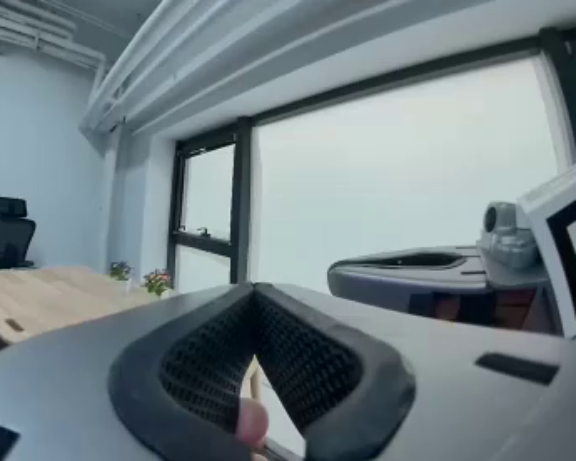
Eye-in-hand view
[request] Distance to point (x=176, y=187) exceeds distance to point (x=369, y=249) by how much in metres? Round it.
[reply] 0.8
[request] In this photo, does point (x=418, y=146) lie less than 2.6 m from the point the shot was taken from?
[reply] Yes
[request] Point (x=202, y=186) or point (x=97, y=132): which one is nearer the camera?
[reply] point (x=202, y=186)
[request] Between point (x=209, y=167) and point (x=92, y=263), which is nearer the lens?
[reply] point (x=209, y=167)
[request] Estimate, in the real 3D scene, the distance from point (x=176, y=187) to point (x=92, y=263). Report lengths in metres. Round it.
[reply] 1.5
[request] Using depth, how far is point (x=369, y=249) from point (x=97, y=132) in metres? Round it.
[reply] 3.0
[request] What's the spatial distance between point (x=209, y=167) and point (x=418, y=146) in metres? Round it.
[reply] 1.5
